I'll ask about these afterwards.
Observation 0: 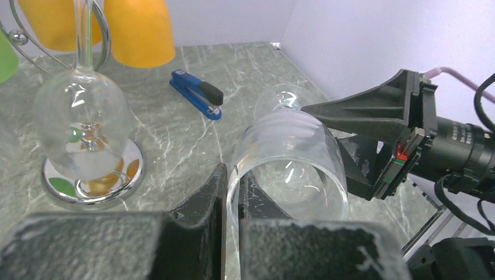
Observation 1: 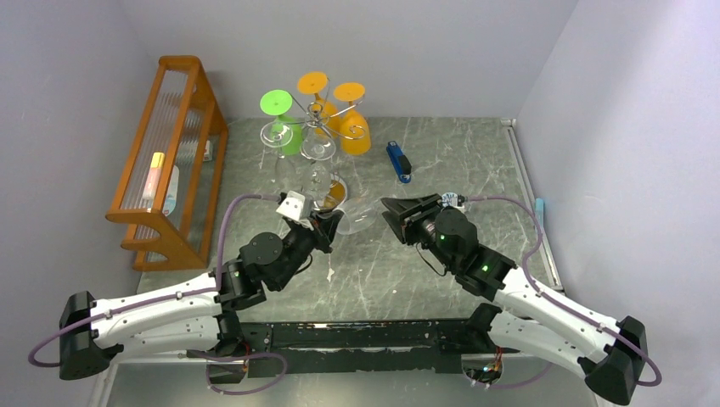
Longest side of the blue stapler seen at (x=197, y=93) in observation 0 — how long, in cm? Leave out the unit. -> 13.5
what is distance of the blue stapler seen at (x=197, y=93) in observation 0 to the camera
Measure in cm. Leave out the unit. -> 55.1
